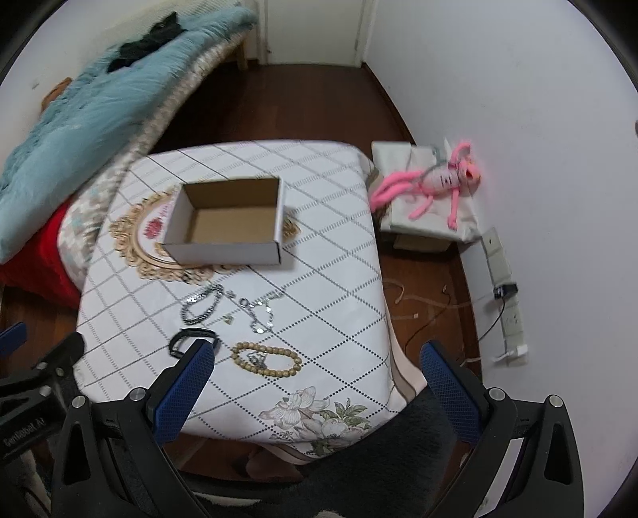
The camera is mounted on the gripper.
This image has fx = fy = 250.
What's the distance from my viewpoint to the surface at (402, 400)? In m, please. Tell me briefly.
The distance between the lens and the surface at (402, 400) is 0.323m.
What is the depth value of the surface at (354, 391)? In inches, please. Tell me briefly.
The distance from the camera to the surface at (354, 391) is 12.3in.
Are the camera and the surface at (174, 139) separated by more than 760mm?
yes
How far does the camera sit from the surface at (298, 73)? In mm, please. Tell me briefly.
The surface at (298, 73) sits 1543mm from the camera.
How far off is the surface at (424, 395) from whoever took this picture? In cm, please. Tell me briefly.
The surface at (424, 395) has a depth from the camera of 33.5cm.
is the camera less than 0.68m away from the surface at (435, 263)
no
